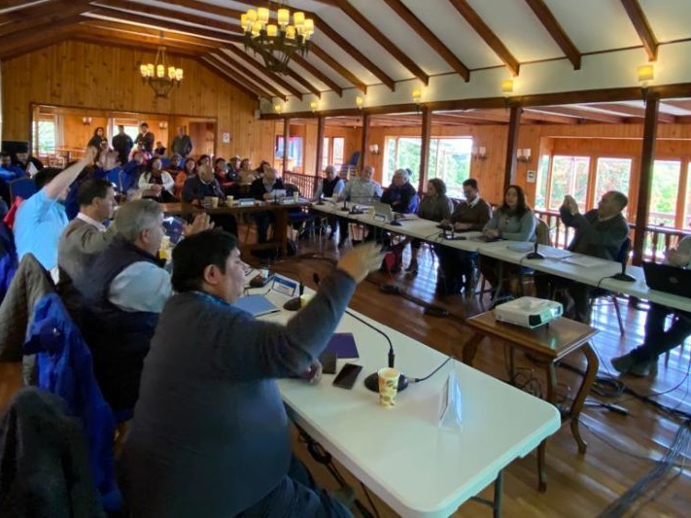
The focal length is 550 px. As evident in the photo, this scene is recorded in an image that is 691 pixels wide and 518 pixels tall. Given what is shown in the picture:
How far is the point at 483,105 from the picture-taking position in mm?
7532

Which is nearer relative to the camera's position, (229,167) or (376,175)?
(229,167)

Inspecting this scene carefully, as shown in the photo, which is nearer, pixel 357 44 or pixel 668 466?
pixel 668 466

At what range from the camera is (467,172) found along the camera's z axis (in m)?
13.7

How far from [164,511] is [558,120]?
11.6 metres

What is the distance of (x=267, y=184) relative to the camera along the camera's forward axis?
726 cm

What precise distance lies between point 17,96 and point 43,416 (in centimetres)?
1184

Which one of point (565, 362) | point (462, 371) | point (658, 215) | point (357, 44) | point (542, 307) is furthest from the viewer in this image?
point (658, 215)

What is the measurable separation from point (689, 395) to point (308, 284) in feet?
10.4

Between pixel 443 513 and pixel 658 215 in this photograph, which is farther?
pixel 658 215

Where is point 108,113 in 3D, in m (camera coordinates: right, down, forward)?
(-5.26, -3.23, 12.19)

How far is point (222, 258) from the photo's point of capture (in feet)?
4.47

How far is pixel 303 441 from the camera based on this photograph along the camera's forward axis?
2.62m

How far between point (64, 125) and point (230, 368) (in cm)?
1507

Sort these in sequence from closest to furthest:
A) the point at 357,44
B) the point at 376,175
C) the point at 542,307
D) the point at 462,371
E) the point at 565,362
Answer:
the point at 462,371 → the point at 542,307 → the point at 565,362 → the point at 357,44 → the point at 376,175

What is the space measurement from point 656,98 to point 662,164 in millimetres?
5960

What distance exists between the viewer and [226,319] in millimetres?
1209

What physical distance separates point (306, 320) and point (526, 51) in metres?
6.49

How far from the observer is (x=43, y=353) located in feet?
5.42

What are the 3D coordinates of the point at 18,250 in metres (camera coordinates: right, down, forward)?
(-1.88, -0.05, 3.18)

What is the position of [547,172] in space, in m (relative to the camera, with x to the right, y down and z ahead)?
(4.55, -1.95, 12.31)

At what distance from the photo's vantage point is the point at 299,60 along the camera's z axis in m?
10.1

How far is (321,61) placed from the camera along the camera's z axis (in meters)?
9.79
